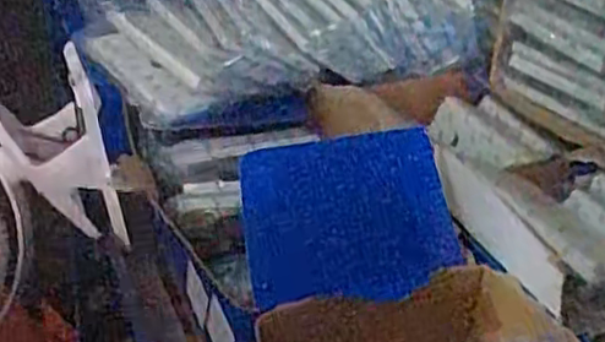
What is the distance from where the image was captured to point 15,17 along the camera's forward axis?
26.19 inches

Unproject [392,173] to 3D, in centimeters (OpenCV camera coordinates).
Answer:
(5.3, 0.1, 45.8)

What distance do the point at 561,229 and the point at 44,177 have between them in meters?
0.348

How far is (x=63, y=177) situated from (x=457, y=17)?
35.8 cm

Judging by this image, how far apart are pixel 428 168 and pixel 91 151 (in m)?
0.236

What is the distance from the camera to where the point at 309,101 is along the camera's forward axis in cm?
60.5

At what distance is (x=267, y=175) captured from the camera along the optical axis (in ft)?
1.427

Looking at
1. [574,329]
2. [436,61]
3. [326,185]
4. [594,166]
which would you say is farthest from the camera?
[436,61]

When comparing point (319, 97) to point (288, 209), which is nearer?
point (288, 209)

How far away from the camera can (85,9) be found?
0.629 metres

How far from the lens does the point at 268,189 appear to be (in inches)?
17.43

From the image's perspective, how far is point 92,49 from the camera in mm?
623

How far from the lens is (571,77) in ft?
1.949

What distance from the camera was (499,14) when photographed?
667mm

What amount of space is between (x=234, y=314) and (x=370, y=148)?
0.120m

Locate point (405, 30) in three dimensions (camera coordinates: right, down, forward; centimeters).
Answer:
(8.8, -12.0, 66.0)

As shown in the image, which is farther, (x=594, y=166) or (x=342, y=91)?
(x=342, y=91)

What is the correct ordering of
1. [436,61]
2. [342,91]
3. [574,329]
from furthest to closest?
[436,61], [342,91], [574,329]

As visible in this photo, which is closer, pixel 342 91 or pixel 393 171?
pixel 393 171

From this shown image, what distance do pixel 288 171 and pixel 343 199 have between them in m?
0.044

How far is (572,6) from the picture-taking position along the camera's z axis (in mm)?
590

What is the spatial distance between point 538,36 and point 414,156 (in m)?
0.234

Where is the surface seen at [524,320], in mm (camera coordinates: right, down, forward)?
(118, 79, 417)
